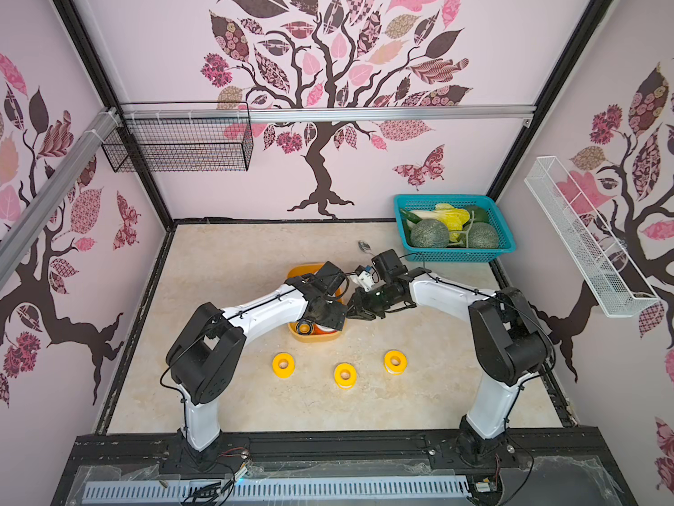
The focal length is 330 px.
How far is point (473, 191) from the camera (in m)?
1.19
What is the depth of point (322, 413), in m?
0.81
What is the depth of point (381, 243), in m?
1.17
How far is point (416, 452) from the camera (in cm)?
76.1
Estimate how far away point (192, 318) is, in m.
0.51
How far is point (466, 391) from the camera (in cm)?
84.5
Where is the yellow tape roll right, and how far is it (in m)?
(395, 361), 0.891 m
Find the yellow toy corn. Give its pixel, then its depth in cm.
(455, 219), 110.9 cm
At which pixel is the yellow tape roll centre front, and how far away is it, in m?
(349, 383), 0.848 m
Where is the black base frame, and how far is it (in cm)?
(547, 465), 73.4 cm
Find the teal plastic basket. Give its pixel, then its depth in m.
(506, 244), 1.044 m
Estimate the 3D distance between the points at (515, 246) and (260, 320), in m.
0.88
